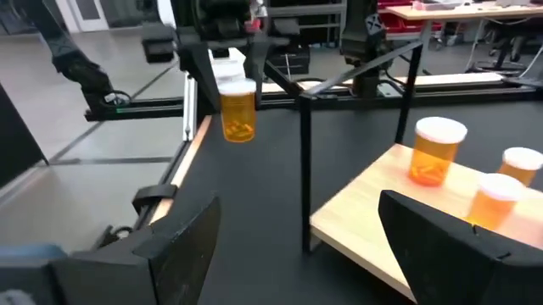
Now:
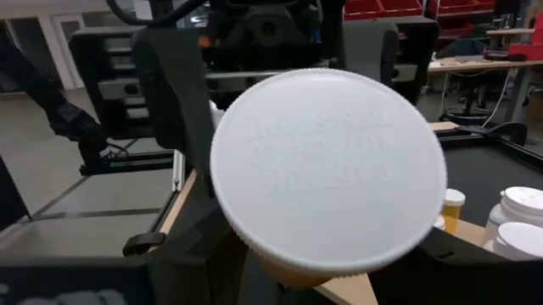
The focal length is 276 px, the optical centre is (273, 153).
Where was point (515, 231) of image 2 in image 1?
out of view
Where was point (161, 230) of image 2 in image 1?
[173, 181]
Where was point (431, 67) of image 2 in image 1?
[466, 12]
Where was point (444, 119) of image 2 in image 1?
[470, 73]
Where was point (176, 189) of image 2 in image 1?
[188, 138]
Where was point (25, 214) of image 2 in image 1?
[42, 159]
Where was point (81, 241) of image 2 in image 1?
[97, 186]
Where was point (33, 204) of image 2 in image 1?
[49, 149]
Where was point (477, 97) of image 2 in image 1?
[511, 49]
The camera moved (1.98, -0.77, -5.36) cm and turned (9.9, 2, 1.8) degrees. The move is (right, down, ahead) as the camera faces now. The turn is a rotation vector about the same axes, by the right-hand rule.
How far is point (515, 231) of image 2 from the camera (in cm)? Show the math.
Same point in image 1: out of view, so can't triangulate
Estimated depth ≈ 21.1 cm
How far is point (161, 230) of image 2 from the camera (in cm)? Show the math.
Same point in image 1: (173, 181)
Lens distortion: small
Corrected for the turn = (173, 181) rotated by (-9.9, -2, -1.8) degrees = (160, 235)
Shift in y = 235 - 230 = 5 px, too small to triangulate
Estimated depth ≈ 45.7 cm
